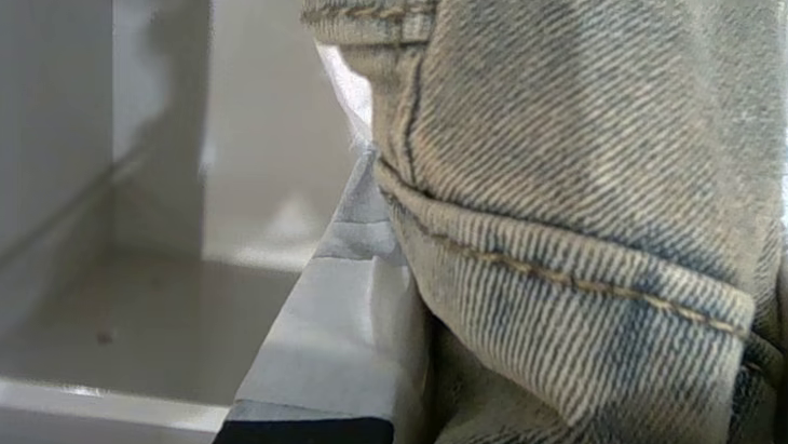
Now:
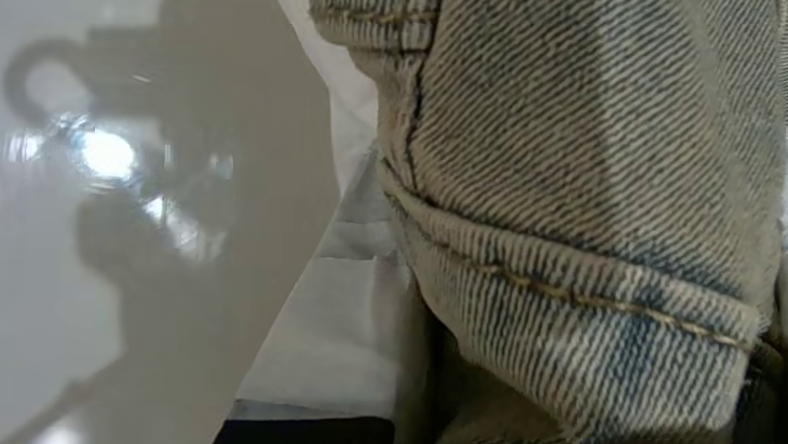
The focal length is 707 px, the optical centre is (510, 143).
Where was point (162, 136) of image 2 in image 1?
out of view
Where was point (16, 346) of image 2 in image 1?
out of view
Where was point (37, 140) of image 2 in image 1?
out of view
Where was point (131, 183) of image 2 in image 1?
out of view
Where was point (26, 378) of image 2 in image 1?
out of view
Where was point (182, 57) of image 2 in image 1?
out of view
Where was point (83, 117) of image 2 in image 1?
out of view
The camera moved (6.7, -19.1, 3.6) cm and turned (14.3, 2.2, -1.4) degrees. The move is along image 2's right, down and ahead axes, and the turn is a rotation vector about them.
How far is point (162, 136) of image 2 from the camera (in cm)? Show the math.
Match in image 1: out of view, so can't triangulate
Depth ≈ 23.1 cm
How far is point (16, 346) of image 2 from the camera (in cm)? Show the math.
Match in image 1: out of view, so can't triangulate
Depth ≈ 22.7 cm
